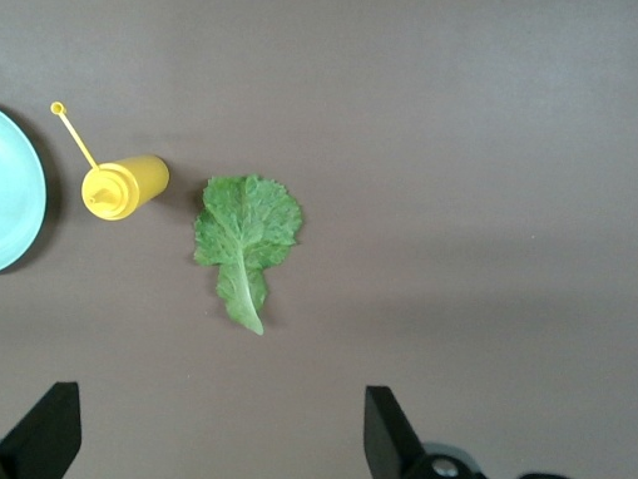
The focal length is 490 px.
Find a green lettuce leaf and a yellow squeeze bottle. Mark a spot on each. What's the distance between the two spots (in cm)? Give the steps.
Green lettuce leaf: pixel (248, 223), depth ≈ 52.3 cm
Yellow squeeze bottle: pixel (118, 187), depth ≈ 38.5 cm
Gap across the image ≈ 10.5 cm
Depth gap = 52.3 − 38.5 = 13.8 cm
Total distance = √(gap across the image² + depth gap²) = √(10.5² + 13.8²) = 17.3 cm
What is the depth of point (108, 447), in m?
0.594
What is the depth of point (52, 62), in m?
0.515
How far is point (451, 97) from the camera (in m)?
0.515
